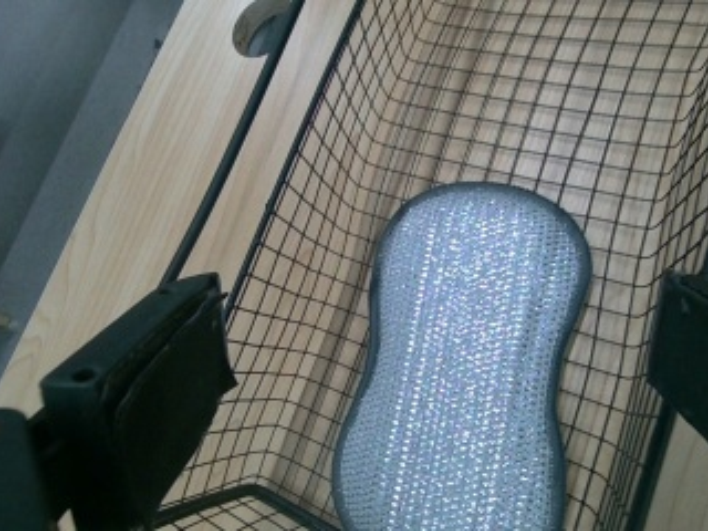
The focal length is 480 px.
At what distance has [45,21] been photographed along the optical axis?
1545 millimetres

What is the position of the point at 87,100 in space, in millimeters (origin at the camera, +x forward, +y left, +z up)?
(1370, 735, 456)

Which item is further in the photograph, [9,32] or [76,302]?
[9,32]

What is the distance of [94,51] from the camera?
4.630 ft

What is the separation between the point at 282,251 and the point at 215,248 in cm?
4.9

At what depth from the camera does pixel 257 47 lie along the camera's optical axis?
1.166 feet

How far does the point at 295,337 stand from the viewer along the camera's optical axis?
0.263 meters

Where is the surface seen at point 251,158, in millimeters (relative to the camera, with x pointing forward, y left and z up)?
(308, 64, 68)

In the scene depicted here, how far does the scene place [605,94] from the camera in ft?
0.754

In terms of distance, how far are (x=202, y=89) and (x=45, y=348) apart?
0.208m

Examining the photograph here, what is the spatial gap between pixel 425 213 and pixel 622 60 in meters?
0.125

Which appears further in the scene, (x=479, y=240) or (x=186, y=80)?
(x=186, y=80)

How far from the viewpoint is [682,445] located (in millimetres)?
181

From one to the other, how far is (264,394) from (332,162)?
136mm

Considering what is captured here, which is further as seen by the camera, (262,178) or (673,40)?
(262,178)

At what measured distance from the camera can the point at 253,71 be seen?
332mm

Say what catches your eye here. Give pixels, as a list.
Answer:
- black wire basket (341,175)
- small dark round disc (257,18)
- silver mesh scouring sponge (470,355)

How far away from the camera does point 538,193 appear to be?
23.1 centimetres
